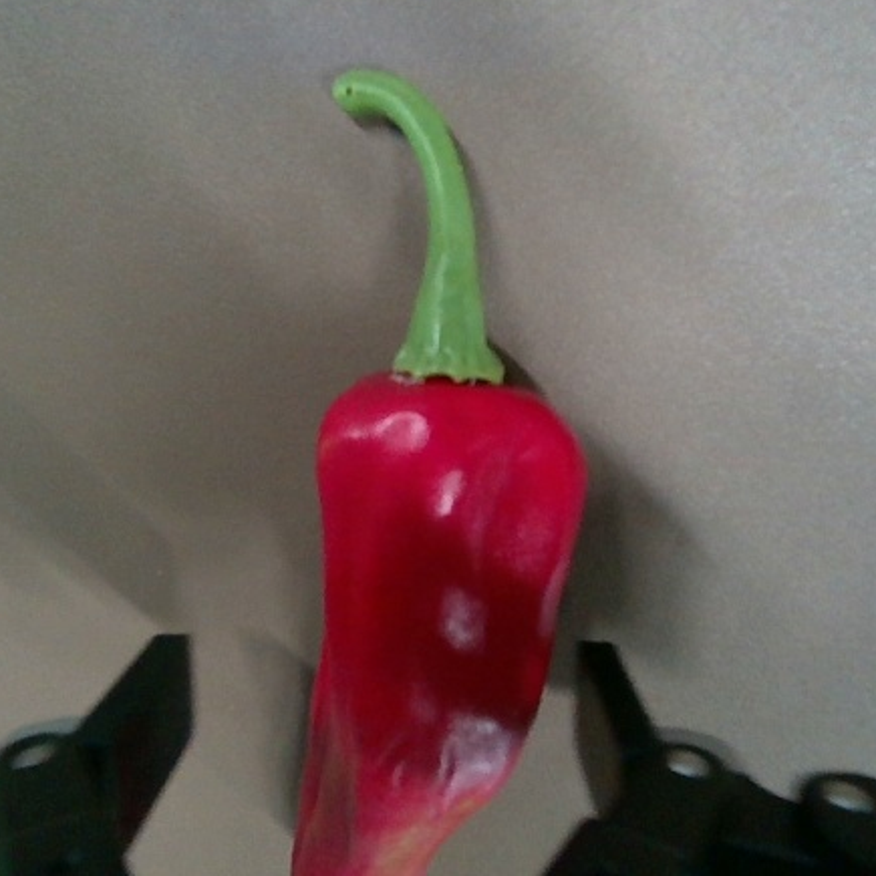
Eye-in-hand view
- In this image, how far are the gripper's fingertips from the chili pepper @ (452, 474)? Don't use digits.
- eight centimetres
